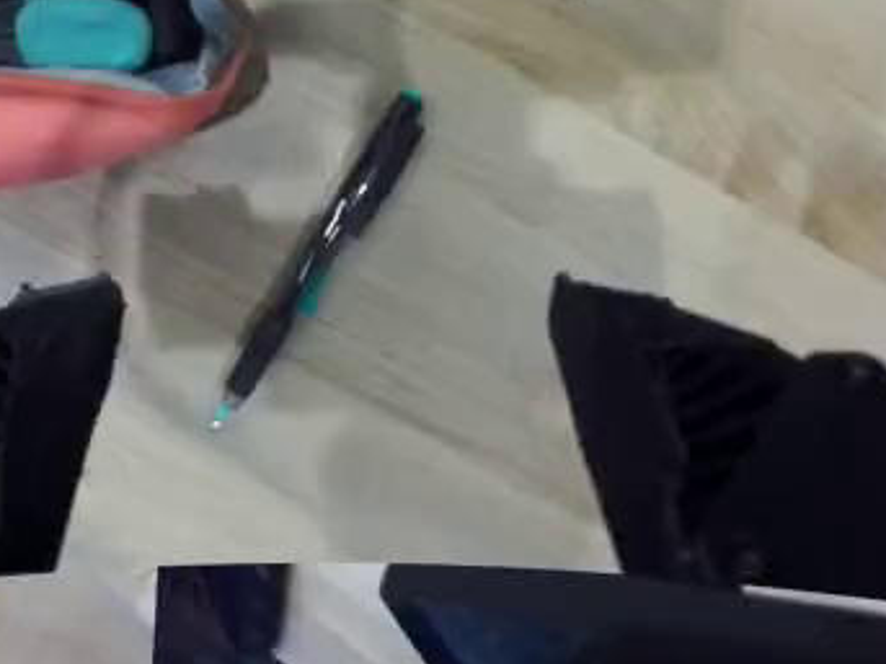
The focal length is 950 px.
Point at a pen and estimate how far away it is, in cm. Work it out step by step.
Pixel: (324, 257)
Edge pixels: (212, 424), (421, 101)
Apparent span = sqrt((421 - 212)^2 + (424 - 101)^2) = 385 px
Physical span: about 14.6 cm
Distance = focal length * physical span / apparent span = 950 * 14.6 / 385 = 36.0 cm
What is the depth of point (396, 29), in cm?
33.8
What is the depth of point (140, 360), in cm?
35.7
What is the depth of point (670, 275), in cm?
35.8
